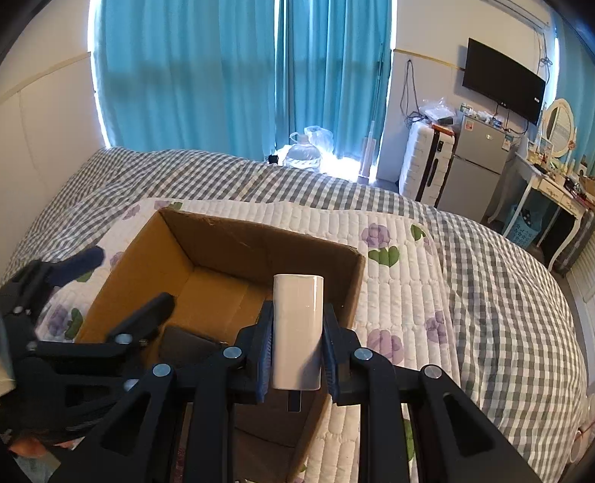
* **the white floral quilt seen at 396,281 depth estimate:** 27.7 cm
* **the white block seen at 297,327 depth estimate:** 9.3 cm
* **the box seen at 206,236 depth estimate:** 22.7 cm
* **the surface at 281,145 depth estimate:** 208.8 cm
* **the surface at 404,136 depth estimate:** 160.5 cm
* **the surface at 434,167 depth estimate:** 129.0 cm
